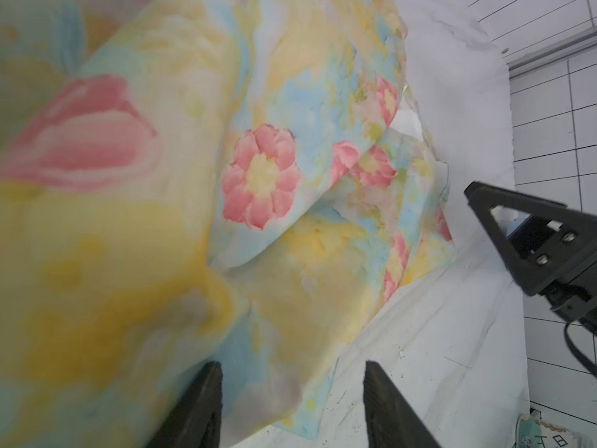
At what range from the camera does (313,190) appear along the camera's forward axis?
15.1 cm

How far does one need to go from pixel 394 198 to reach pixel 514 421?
51.3 cm

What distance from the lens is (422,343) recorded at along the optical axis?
29.7 cm

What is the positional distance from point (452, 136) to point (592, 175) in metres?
0.417

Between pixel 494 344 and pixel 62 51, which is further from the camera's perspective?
pixel 494 344

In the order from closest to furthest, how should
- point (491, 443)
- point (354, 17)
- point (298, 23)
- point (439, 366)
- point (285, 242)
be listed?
point (298, 23) → point (285, 242) → point (354, 17) → point (439, 366) → point (491, 443)

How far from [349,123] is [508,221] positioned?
0.161 meters

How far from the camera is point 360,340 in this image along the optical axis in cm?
23.4

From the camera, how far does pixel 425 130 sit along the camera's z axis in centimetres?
32.0

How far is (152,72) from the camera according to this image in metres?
0.072

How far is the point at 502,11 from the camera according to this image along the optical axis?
0.523 meters

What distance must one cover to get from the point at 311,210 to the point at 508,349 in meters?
0.506

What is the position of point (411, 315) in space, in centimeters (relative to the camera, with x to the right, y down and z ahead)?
(11.3, 8.6, 28.7)

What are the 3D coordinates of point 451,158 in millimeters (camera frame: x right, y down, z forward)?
(196, -79, 365)

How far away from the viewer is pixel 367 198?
18.3 centimetres

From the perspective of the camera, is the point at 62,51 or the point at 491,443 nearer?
the point at 62,51

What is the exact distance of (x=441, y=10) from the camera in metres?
0.365

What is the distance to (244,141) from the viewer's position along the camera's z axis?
0.119 m

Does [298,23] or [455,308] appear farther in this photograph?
[455,308]

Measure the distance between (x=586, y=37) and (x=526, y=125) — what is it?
0.172 m

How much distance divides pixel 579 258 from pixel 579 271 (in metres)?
0.010

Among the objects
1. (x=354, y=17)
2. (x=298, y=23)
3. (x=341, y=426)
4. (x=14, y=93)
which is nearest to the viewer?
(x=14, y=93)

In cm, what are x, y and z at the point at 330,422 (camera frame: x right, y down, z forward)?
(2.3, 13.6, 20.9)
